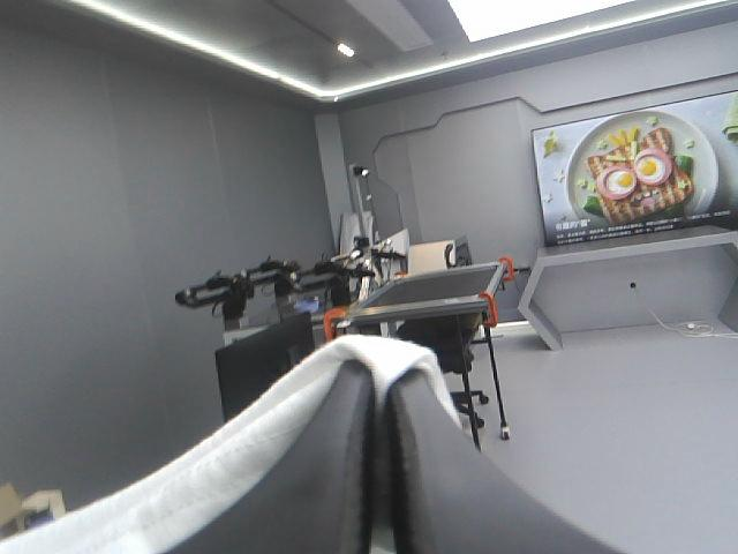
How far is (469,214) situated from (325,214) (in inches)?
39.21

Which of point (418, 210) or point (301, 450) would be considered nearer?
point (301, 450)

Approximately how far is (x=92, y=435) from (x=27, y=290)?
1.953ft

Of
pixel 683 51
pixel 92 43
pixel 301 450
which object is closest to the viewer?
pixel 301 450

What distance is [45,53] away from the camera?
2.086 metres

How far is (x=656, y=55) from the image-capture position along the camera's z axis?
3.339 meters

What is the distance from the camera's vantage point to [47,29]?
2102mm

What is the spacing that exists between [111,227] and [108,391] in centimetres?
63.8

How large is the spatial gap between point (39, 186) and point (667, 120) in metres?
3.253

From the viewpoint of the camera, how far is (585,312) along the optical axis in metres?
3.794

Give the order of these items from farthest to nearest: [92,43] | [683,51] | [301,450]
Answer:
1. [683,51]
2. [92,43]
3. [301,450]

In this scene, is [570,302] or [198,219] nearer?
[198,219]

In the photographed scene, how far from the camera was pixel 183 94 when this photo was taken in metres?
2.752

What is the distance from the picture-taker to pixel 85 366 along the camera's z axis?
2127mm

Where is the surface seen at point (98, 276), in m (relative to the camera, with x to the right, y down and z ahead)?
(-1.036, 0.100, 2.208)

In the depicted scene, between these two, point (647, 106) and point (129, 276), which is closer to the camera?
point (129, 276)

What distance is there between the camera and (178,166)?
2.663 m

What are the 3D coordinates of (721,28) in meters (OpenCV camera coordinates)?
(1.979, -1.244, 3.216)

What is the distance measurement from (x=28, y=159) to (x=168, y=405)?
1145 mm

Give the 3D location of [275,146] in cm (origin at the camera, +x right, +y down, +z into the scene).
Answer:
(-56.2, -63.2, 345.1)

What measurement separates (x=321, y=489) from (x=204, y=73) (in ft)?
10.043

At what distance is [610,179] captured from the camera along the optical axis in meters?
3.523

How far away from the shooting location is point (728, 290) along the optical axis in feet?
11.593
